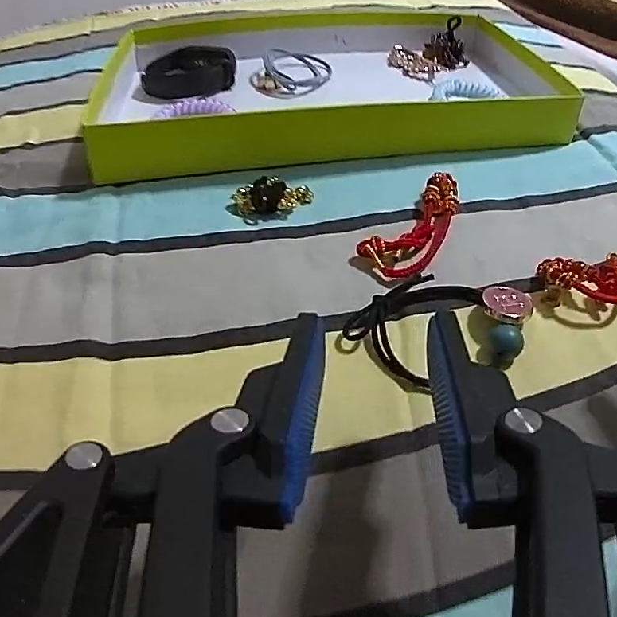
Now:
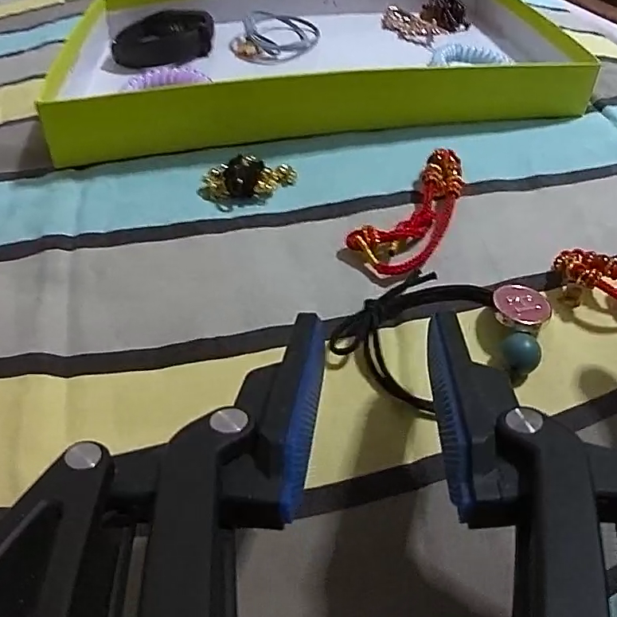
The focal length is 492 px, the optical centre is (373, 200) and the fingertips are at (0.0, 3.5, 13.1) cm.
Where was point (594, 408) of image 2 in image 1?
[570, 390]
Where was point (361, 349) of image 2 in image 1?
[369, 336]
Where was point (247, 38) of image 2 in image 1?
[266, 74]
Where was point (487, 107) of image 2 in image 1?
[482, 136]
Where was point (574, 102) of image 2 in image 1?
[561, 131]
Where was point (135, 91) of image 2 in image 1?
[168, 118]
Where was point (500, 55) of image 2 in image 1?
[495, 89]
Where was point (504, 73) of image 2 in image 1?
[497, 106]
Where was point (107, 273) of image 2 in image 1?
[147, 274]
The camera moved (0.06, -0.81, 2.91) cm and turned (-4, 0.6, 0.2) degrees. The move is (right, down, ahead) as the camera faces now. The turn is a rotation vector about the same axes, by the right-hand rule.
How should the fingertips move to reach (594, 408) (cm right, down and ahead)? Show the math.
In image 1: (570, 390)
Lens distortion: too large to triangulate
Estimated depth ≈ 13.1 cm
Right of the camera ≈ 6.8 cm
Down from the camera ≈ 6.4 cm
Offset = (right, down, depth) − fingertips = (6.8, 6.4, 13.1) − (0.0, 3.5, 13.1) = (6.8, 2.9, 0.0) cm
If I closed now, would that point be between the fingertips? no
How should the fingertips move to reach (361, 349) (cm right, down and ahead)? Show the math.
In image 1: (369, 336)
Lens distortion: small
With the camera's turn undone = (369, 336) rotated by (4, -0.6, -0.2) degrees = (364, 300)
Parallax in y = 300 − 349 = -49 px
Pixels from centre = 300 − 200 = 100 px
Depth = (focal length × move down − pixels from centre × move ahead) / parallax = (492 × (-0.81) − 100 × 2.91) / (-49) = (-398.52 − 291) / (-49) = -689.52 / (-49) = 14.1 cm
Right of the camera = (x − centre x) × depth / focal length = (361 − 373) × 14.1 / 492 = -0.3 cm
Down from the camera = (y − centre y) × depth / focal length = (349 − 200) × 14.1 / 492 = 4.3 cm
Offset = (right, down, depth) − fingertips = (-0.3, 4.3, 14.1) − (0.0, 3.5, 13.1) = (-0.3, 0.8, 1.0) cm
If I closed now, would that point be between the fingertips? maybe
